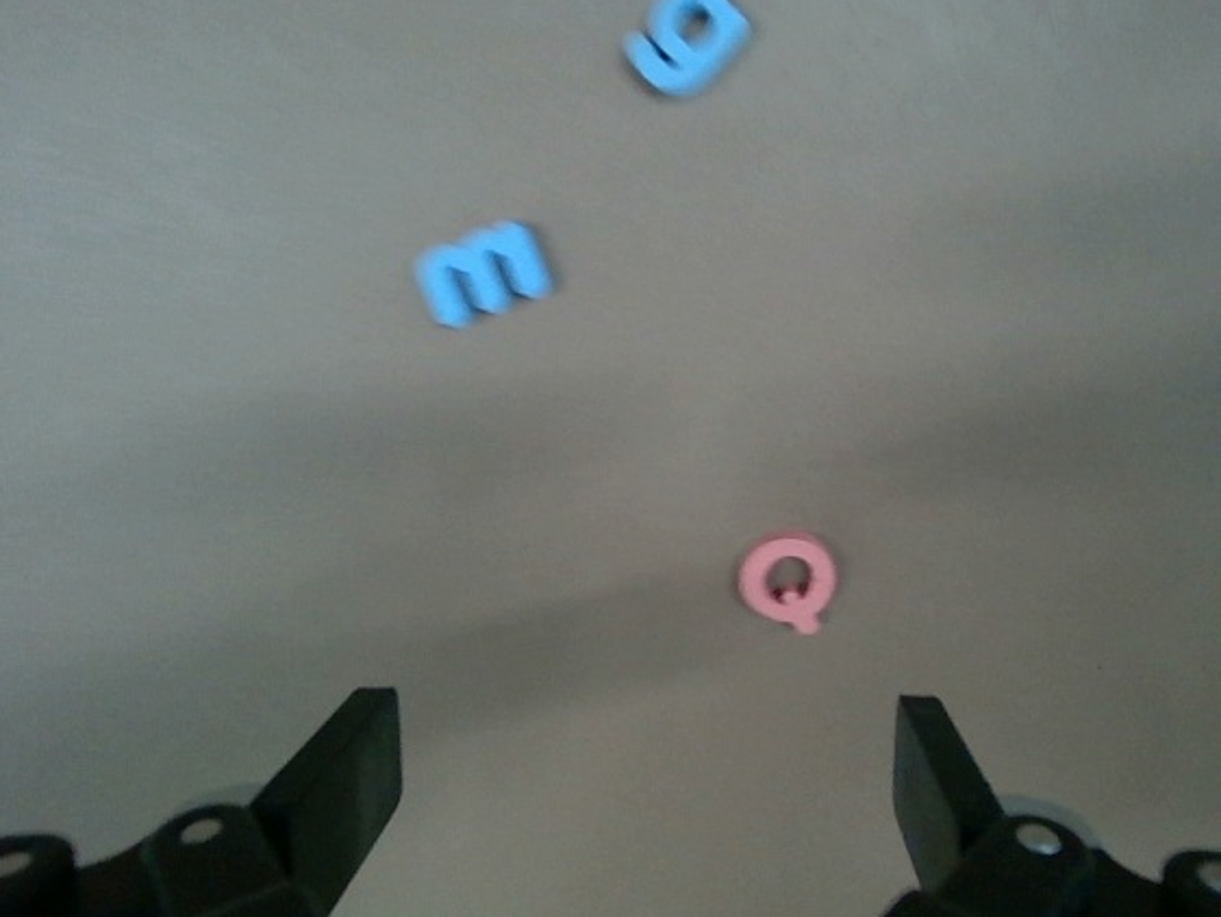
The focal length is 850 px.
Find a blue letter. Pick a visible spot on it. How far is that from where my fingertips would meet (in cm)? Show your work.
Where the fingertips would meet: at (649, 736), depth ≈ 16.4 cm
Blue letter: at (674, 61), depth ≈ 24.6 cm
Forward = object depth - fingertip depth = 24.6 - 16.4 = 8.2 cm
Right of the fingertips ≈ 0.2 cm
Down from the fingertips ≈ -16.6 cm
Straight-line distance = √(forward² + right² + down²) = √(8.2² + 0.2² + (-16.6)²) = 18.5 cm
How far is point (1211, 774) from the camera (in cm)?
32.1
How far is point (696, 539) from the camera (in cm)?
29.3
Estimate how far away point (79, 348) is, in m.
0.272
